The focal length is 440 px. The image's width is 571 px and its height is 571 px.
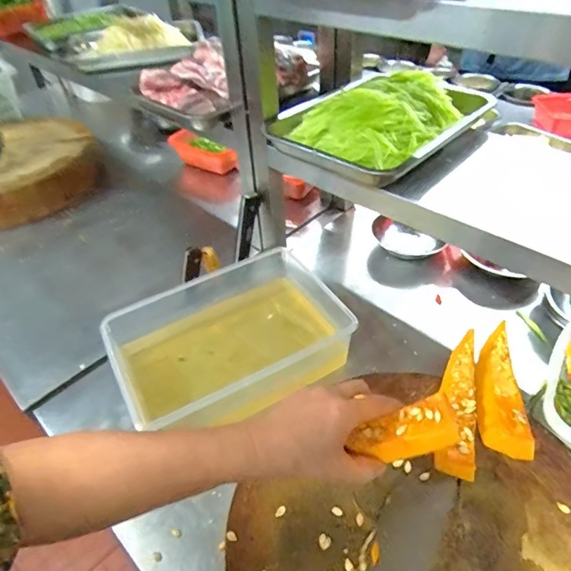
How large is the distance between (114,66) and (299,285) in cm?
77.9

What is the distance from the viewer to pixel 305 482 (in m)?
0.485

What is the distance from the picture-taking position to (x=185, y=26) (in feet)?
4.156

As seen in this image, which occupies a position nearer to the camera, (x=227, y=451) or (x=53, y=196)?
(x=227, y=451)

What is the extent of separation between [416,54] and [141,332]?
2.014 meters

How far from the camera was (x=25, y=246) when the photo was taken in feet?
3.308

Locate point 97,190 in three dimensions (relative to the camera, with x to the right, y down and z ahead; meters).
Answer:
(-0.486, -0.245, 1.131)

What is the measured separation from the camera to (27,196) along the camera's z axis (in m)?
1.056

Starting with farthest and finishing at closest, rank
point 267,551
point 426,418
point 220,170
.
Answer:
point 220,170 → point 267,551 → point 426,418

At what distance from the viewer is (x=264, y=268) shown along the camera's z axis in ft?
2.662

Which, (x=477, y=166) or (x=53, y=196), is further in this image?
(x=53, y=196)

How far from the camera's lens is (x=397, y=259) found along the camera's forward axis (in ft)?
3.027

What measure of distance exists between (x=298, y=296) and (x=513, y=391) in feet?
1.377

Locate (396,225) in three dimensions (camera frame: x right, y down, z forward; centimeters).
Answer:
(24.3, -13.0, 95.7)

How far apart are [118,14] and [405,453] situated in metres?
1.577

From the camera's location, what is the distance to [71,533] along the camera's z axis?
331mm

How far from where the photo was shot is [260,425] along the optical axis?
1.182 ft

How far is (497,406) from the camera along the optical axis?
0.510 m

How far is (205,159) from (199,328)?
56.1cm

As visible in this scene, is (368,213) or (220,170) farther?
(220,170)

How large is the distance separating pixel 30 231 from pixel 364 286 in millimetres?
818

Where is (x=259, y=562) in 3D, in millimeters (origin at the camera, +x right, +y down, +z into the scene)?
(-26, 275, 433)

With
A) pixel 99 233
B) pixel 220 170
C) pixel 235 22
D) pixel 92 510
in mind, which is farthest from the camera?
pixel 220 170
